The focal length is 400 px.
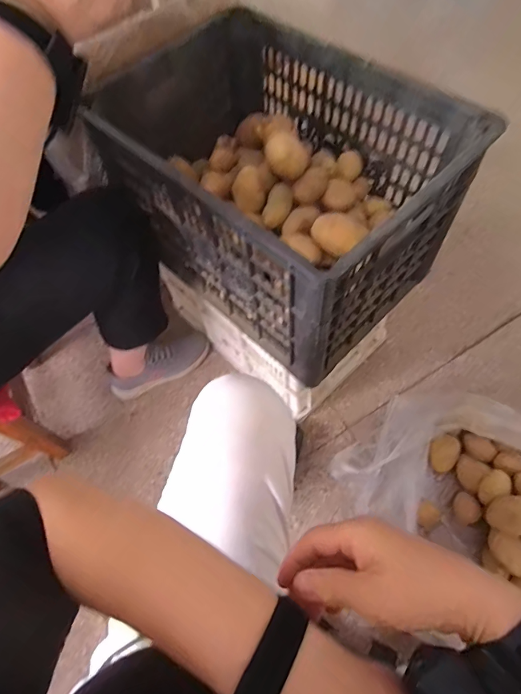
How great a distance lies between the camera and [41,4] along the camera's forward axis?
0.333 metres

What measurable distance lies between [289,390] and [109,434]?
0.458 metres

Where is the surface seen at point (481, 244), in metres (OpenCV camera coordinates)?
(0.623, -0.288, 1.128)

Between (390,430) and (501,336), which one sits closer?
(390,430)

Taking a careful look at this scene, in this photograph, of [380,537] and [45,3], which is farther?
[45,3]

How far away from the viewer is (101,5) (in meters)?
0.358

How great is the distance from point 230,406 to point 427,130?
1.578 ft

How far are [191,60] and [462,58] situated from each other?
1556 millimetres

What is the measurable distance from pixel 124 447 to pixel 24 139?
71.4 centimetres

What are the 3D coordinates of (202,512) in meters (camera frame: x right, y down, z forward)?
(-0.063, 0.180, 0.427)

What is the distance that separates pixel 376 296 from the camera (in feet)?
2.035

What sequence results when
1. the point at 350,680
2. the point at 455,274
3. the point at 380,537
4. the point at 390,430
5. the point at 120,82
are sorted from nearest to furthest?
the point at 350,680 < the point at 380,537 < the point at 120,82 < the point at 390,430 < the point at 455,274

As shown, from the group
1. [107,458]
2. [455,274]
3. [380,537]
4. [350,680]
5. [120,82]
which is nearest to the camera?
[350,680]

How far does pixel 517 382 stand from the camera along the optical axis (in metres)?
0.924

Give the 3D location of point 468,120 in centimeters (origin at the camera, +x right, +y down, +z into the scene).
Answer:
(26.9, -29.3, 52.1)

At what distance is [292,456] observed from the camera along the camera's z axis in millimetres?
490

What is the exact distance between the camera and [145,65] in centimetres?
62.4

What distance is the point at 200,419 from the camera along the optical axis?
1.531ft

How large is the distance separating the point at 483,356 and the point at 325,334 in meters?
0.620

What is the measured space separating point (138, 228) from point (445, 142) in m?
0.454

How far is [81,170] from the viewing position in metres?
0.685

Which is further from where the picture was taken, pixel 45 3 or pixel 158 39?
pixel 158 39

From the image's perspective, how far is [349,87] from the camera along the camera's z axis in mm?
620
